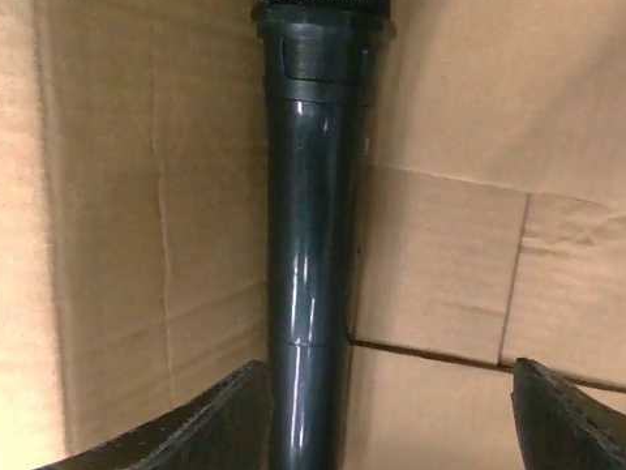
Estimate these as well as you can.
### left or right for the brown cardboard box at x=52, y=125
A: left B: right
A

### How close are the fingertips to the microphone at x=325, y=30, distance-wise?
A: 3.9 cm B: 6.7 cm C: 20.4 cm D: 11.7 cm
D

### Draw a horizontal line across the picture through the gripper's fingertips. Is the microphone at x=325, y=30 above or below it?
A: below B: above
B

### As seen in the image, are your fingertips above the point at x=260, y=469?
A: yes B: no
A

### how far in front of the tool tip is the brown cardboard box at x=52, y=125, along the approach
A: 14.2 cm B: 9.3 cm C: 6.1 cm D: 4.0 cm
D

